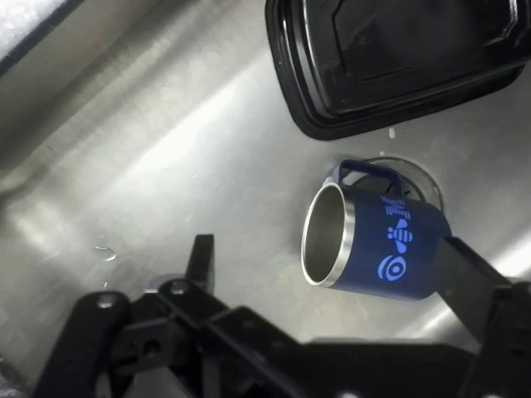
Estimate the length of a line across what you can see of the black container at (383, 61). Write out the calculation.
Actual span ≈ 22.4 cm
Opposite edges: (276, 69), (521, 69)
Span in the image = 521 - 276 = 245 px
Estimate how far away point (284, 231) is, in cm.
39.2
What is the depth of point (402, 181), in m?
0.384
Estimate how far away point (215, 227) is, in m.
0.383
